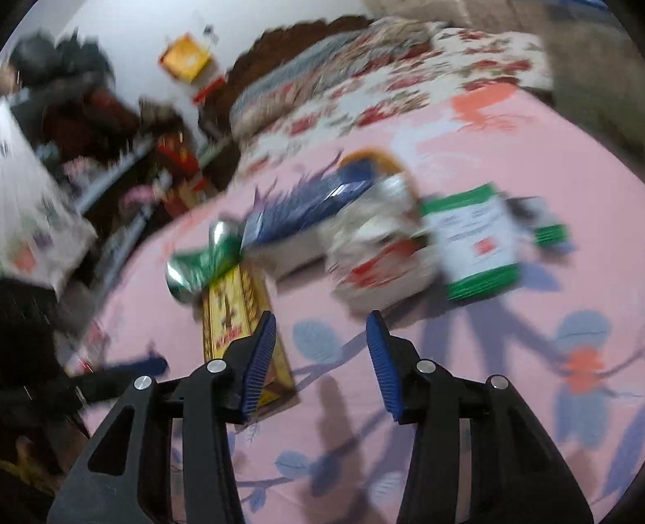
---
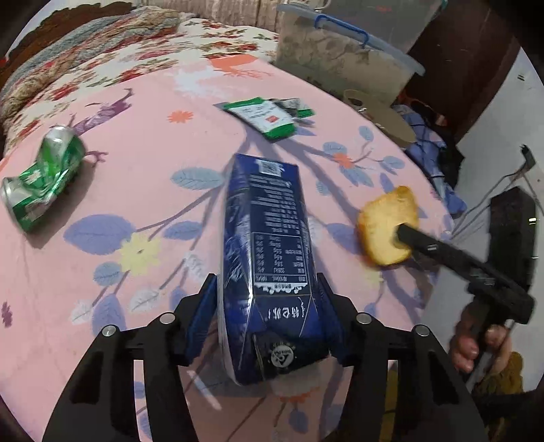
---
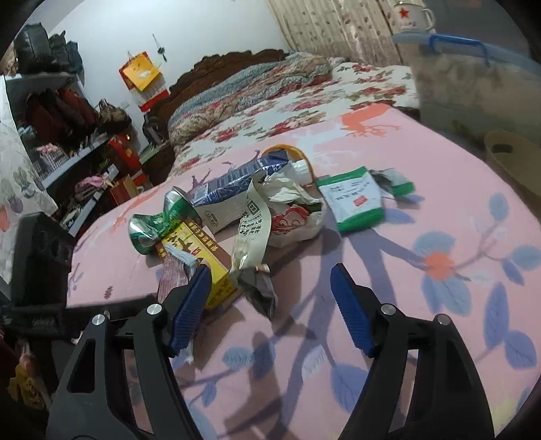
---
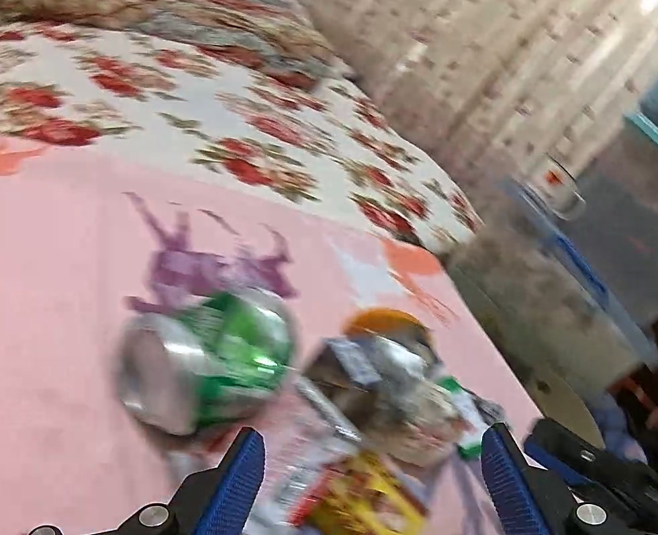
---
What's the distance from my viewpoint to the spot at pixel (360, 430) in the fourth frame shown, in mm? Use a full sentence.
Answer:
The distance between the lens and the spot at pixel (360, 430) in the fourth frame shown is 255 millimeters.
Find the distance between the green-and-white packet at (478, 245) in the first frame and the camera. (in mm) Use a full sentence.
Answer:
In camera coordinates, the green-and-white packet at (478, 245) in the first frame has a depth of 139 millimeters.
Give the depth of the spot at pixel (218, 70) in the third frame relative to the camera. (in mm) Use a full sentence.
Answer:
The spot at pixel (218, 70) in the third frame sits 1804 millimeters from the camera.
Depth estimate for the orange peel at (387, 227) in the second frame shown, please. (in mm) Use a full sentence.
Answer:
Judging by eye, the orange peel at (387, 227) in the second frame shown is 164 millimeters from the camera.
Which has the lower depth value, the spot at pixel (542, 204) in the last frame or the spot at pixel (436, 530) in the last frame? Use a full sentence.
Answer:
Between the spot at pixel (542, 204) in the last frame and the spot at pixel (436, 530) in the last frame, the one more in the foreground is the spot at pixel (436, 530) in the last frame.
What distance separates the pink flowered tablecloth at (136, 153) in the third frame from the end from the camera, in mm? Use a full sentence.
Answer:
The estimated depth of the pink flowered tablecloth at (136, 153) in the third frame from the end from the camera is 172 millimeters.
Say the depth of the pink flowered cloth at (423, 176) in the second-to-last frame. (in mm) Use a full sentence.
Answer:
Measured from the camera, the pink flowered cloth at (423, 176) in the second-to-last frame is 190 millimeters away.
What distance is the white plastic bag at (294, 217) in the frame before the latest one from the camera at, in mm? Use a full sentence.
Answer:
The white plastic bag at (294, 217) in the frame before the latest one appears at a camera distance of 179 millimeters.
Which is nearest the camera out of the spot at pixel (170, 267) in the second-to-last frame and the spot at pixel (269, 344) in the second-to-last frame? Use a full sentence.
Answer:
Between the spot at pixel (170, 267) in the second-to-last frame and the spot at pixel (269, 344) in the second-to-last frame, the lens is nearest to the spot at pixel (269, 344) in the second-to-last frame.
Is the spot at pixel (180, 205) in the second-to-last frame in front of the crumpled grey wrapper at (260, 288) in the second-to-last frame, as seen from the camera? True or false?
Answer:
false
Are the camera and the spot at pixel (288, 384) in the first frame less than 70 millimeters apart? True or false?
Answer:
false
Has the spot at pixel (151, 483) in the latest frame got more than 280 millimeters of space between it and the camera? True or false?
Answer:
false
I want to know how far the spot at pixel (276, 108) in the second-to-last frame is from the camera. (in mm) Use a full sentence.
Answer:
From the lens, the spot at pixel (276, 108) in the second-to-last frame is about 1029 millimeters away.
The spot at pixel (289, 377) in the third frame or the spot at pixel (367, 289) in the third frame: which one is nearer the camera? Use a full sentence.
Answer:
Checking the spot at pixel (289, 377) in the third frame against the spot at pixel (367, 289) in the third frame, the one with less depth is the spot at pixel (367, 289) in the third frame.
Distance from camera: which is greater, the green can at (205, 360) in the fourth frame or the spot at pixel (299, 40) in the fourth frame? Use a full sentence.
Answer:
Between the spot at pixel (299, 40) in the fourth frame and the green can at (205, 360) in the fourth frame, the one that lies farther from the camera is the spot at pixel (299, 40) in the fourth frame.
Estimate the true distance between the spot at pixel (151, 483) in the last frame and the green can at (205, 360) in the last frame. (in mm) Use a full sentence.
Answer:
The spot at pixel (151, 483) in the last frame and the green can at (205, 360) in the last frame are 74 millimeters apart.
